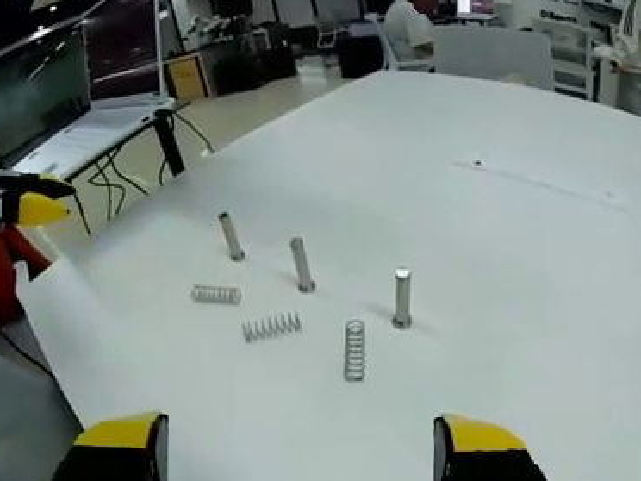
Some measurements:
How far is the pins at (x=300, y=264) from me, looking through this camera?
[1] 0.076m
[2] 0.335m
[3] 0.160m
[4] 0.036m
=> [2] 0.335m
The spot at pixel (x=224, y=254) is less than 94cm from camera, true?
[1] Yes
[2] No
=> [1] Yes
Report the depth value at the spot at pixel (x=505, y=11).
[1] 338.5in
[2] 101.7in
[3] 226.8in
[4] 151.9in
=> [4] 151.9in
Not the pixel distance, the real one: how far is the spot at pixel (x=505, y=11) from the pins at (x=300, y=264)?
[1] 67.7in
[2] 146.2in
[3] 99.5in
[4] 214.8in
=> [4] 214.8in
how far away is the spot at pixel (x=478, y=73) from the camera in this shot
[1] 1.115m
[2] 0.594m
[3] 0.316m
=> [1] 1.115m
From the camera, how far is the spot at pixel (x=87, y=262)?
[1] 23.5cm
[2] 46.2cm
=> [2] 46.2cm
